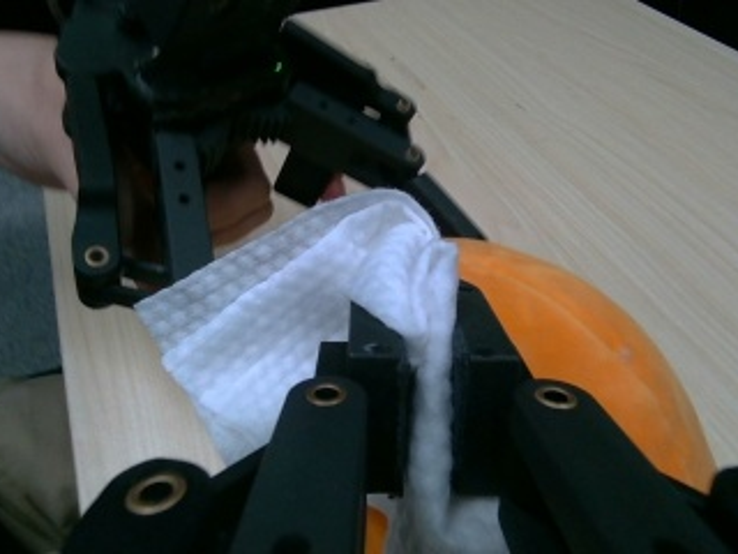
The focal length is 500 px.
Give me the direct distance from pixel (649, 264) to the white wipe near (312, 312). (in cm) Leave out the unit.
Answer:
25.4
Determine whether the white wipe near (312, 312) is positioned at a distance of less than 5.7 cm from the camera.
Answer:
no
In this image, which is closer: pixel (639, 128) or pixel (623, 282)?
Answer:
pixel (623, 282)
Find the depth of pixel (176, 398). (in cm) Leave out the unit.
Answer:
22.2
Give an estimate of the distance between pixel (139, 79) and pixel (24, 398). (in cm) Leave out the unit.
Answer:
25.3
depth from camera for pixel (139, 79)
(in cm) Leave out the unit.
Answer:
13.3
